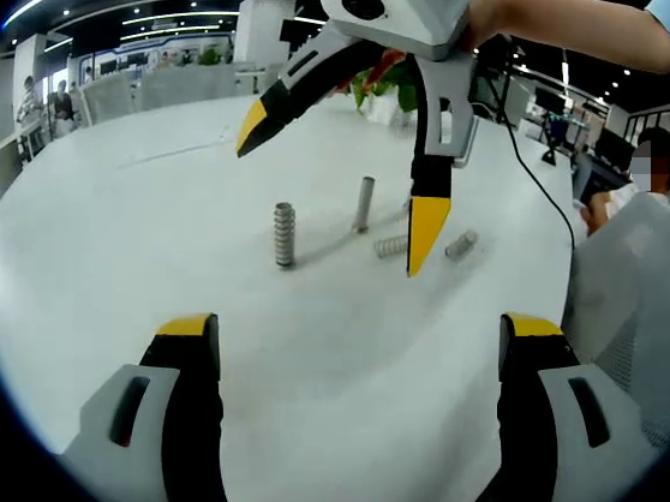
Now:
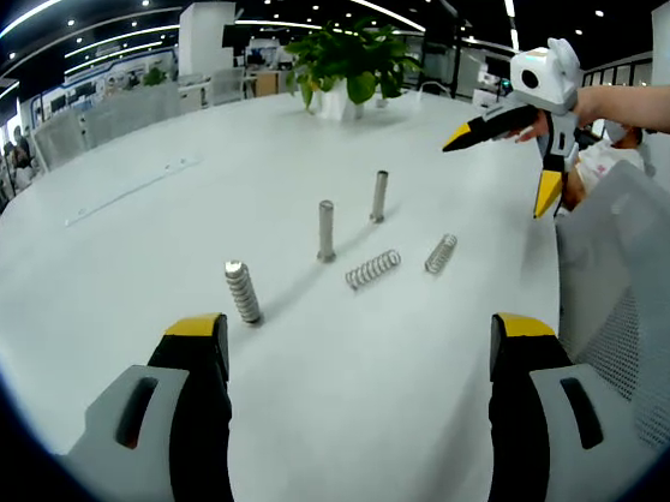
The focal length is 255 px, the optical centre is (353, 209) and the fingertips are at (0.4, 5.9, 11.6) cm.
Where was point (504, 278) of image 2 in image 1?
[517, 277]
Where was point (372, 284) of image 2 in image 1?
[396, 257]
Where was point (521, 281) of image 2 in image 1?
[532, 283]
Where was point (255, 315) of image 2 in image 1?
[289, 259]
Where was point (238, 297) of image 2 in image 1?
[280, 236]
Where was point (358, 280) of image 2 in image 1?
[384, 251]
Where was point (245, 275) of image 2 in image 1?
[291, 216]
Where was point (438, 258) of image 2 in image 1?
[458, 248]
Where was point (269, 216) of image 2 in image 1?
[312, 189]
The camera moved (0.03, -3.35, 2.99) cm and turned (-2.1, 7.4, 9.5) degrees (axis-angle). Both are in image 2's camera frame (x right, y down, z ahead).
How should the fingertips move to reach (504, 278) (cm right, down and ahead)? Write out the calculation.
In image 1: (517, 277)
Lens distortion: too large to triangulate
Depth ≈ 21.9 cm
Right of the camera ≈ 15.4 cm
Down from the camera ≈ 7.0 cm
Offset = (right, down, depth) - fingertips = (15.4, 7.0, 21.9) - (0.4, 5.9, 11.6) = (15.0, 1.1, 10.3) cm
Would the fingertips close on that exact spot? no
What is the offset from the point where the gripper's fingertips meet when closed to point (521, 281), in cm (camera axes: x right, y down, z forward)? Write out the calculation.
In image 1: (532, 283)
Lens distortion: too large to triangulate
Depth ≈ 21.4 cm
Right of the camera ≈ 17.4 cm
Down from the camera ≈ 7.5 cm
Offset = (right, down, depth) - fingertips = (17.4, 7.5, 21.4) - (0.4, 5.9, 11.6) = (17.0, 1.6, 9.8) cm
Would the fingertips close on that exact spot? no
